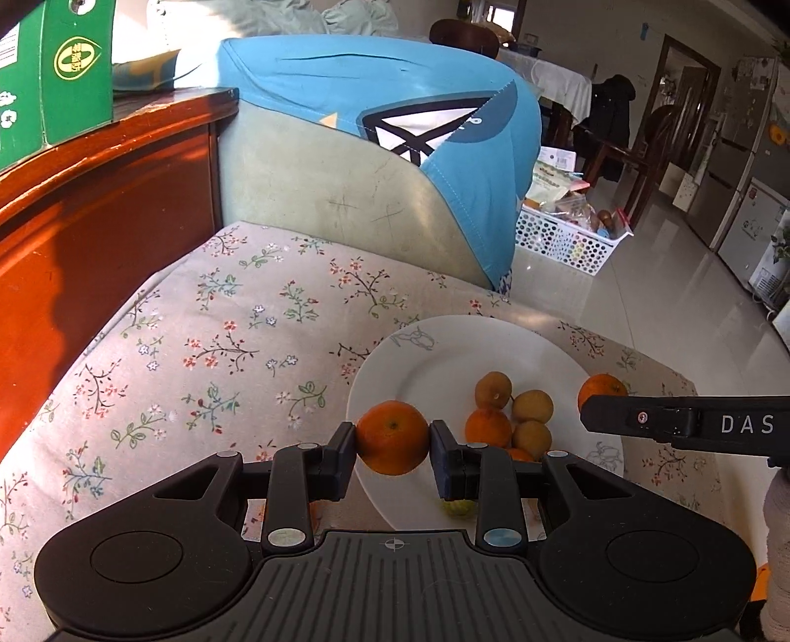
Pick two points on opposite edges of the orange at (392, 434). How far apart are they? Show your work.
Physical size ~ 3.2 cm
Opposite edges: (389, 400), (396, 475)
Apparent size = sqrt((396 - 389)**2 + (475 - 400)**2) = 75 px
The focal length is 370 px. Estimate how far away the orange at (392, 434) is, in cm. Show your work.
Distance from the camera = focal length * physical size / apparent size = 370 * 3.2 / 75 = 15.8 cm
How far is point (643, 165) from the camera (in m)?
1.52
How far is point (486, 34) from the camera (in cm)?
138.9
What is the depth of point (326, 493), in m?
0.10
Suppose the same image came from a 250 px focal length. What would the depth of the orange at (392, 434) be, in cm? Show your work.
Distance from the camera = focal length * physical size / apparent size = 250 * 3.2 / 75 = 10.7 cm
